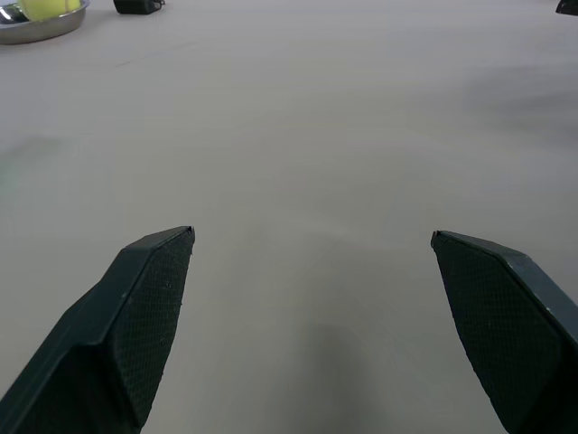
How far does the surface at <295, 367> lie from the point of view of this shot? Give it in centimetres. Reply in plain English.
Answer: Maybe 11.6 cm.
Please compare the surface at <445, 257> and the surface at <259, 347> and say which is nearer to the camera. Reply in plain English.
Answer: Looks like the surface at <445, 257>.
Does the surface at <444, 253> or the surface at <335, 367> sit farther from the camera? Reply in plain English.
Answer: Probably the surface at <335, 367>.
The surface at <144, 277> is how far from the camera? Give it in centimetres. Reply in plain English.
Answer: The surface at <144, 277> sits about 6.8 cm away.
